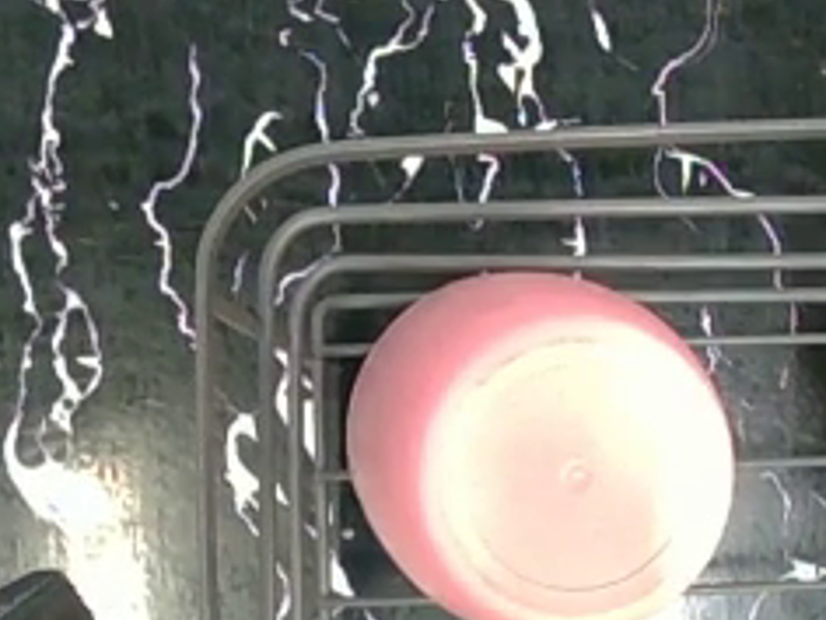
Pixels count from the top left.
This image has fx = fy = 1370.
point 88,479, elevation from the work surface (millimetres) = 0
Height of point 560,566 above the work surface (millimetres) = 131
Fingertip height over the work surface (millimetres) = 201
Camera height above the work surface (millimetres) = 350
